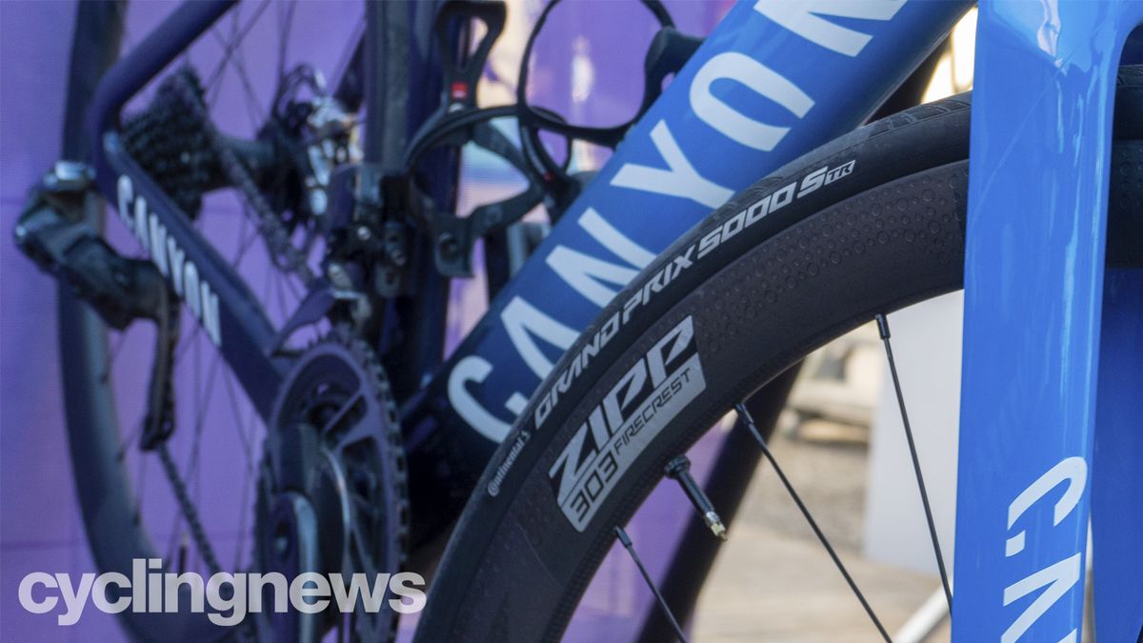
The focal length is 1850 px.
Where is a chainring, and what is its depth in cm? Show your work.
Position in the image: (332, 484)
Endpoints: (314, 639), (339, 329)
Span in the image = √((339 − 314)² + (639 − 329)²) = 311 px
Real span ≈ 19.1 cm
Distance = focal length × real span ÷ span in the image = 1850 × 19.1 ÷ 311 = 113.6 cm
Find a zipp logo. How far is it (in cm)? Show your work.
Position in the image: (625, 423)
Endpoints: (561, 508), (693, 331)
Span in the image = √((693 − 561)² + (508 − 331)²) = 221 px
Real span ≈ 11.0 cm
Distance = focal length × real span ÷ span in the image = 1850 × 11.0 ÷ 221 = 92.1 cm
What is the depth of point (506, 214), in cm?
120.3
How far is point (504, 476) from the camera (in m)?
0.974
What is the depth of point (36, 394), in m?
1.637
